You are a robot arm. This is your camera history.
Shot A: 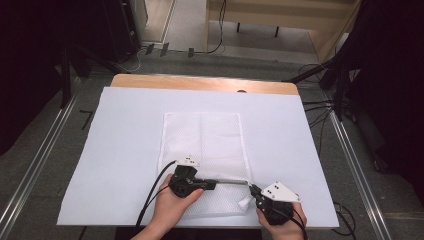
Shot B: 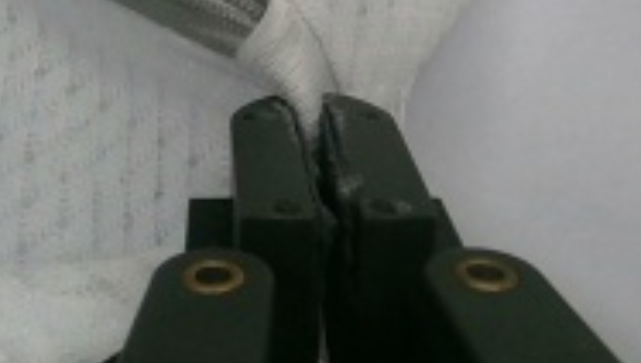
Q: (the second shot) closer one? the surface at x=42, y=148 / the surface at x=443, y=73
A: surface at x=42, y=148
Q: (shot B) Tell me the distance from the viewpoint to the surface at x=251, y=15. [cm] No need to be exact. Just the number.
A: 12
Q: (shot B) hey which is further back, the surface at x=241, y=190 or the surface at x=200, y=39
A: surface at x=200, y=39
